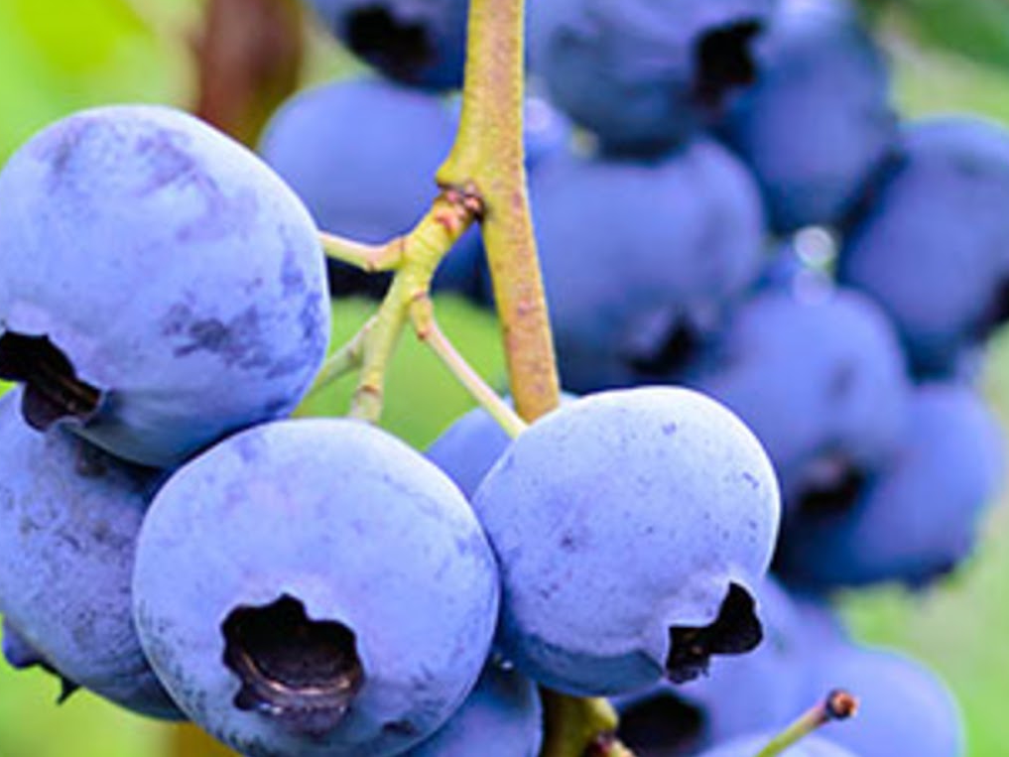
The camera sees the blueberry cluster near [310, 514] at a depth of 13 cm.
